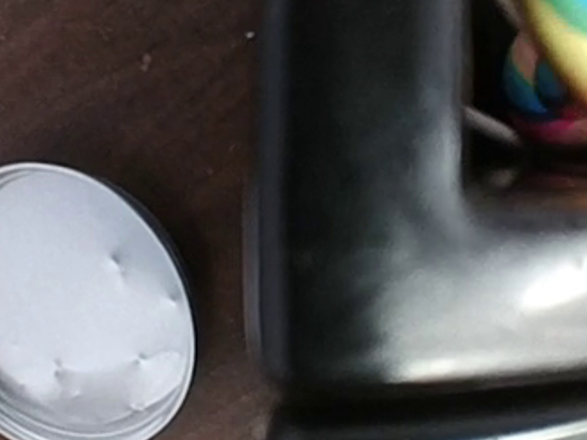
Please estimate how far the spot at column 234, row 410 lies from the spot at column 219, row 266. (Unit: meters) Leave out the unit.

0.04

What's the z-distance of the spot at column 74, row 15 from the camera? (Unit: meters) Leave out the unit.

0.15

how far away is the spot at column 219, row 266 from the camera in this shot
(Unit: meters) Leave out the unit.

0.16

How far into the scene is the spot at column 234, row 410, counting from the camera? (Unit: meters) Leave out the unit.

0.17

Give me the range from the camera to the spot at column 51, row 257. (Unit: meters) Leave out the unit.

0.17

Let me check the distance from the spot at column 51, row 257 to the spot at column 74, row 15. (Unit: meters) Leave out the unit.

0.07

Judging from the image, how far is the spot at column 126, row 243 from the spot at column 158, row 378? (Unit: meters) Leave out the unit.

0.04

